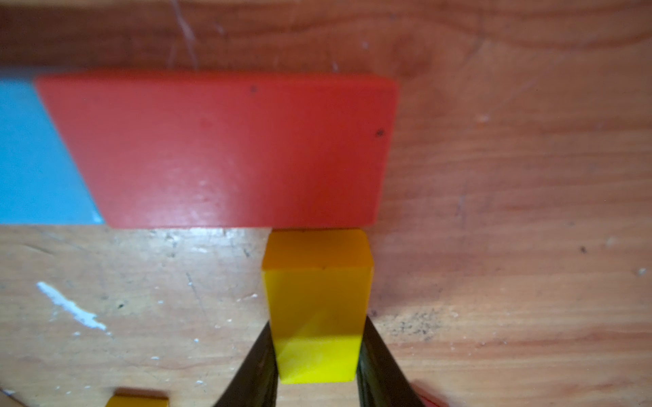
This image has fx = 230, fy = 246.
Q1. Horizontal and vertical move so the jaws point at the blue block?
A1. Left by 5.5cm, up by 6.7cm

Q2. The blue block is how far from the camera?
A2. 4.8cm

